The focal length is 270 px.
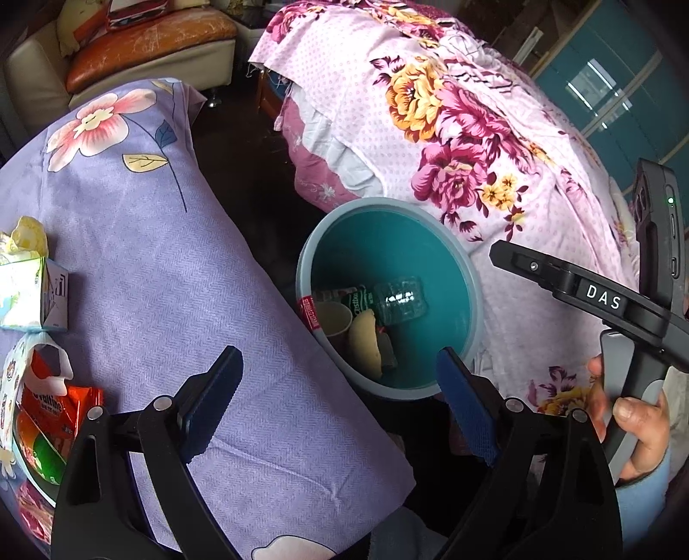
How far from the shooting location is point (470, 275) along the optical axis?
322 mm

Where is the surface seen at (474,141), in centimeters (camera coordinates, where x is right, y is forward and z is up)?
(17.6, 27.0, 17.7)

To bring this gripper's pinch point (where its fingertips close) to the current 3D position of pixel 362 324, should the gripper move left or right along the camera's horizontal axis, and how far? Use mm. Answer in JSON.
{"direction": "right", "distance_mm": 31}

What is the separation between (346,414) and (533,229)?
11.58 inches

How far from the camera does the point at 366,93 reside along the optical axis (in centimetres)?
33.4

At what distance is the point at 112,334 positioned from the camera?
132 millimetres

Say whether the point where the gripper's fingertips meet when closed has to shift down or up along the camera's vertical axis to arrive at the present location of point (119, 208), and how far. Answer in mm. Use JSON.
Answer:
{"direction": "up", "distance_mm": 95}

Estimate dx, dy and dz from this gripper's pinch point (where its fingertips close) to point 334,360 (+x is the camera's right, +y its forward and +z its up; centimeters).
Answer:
(-0.2, 9.5, -3.5)

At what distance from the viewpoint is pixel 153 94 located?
0.21 metres

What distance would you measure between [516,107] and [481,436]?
0.54m

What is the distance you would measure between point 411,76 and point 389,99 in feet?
0.17

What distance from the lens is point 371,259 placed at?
0.41 metres

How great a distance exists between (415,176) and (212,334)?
12.74 inches

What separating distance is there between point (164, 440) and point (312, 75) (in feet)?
1.76

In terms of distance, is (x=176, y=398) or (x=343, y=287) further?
(x=343, y=287)

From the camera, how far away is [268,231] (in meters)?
0.78

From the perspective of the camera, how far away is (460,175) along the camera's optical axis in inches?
11.84

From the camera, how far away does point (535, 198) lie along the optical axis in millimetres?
248

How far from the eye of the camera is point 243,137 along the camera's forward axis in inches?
34.77

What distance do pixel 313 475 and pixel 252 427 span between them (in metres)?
0.05

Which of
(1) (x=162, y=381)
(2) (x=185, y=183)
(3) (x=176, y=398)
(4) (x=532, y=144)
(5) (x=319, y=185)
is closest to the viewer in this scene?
(3) (x=176, y=398)

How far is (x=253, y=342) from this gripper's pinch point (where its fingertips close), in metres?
0.06

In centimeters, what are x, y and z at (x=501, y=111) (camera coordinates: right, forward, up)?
(27.0, 30.6, 27.8)

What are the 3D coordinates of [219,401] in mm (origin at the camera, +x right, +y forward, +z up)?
(-43, 84, -45)

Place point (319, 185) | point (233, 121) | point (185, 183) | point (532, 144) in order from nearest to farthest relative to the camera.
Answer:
point (185, 183) < point (532, 144) < point (319, 185) < point (233, 121)

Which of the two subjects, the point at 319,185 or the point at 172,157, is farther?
the point at 319,185

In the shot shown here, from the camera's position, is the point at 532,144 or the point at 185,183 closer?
the point at 185,183
